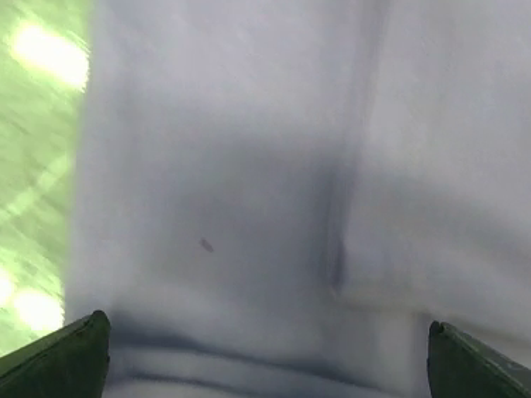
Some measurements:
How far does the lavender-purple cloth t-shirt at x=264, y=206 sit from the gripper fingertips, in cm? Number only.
4.0
